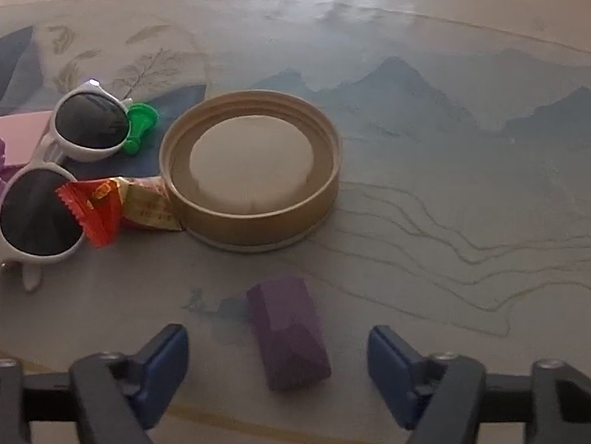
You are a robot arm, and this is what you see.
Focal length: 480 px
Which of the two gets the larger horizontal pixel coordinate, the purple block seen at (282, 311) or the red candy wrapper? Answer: the purple block
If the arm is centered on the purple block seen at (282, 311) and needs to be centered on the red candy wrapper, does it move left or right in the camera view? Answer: left
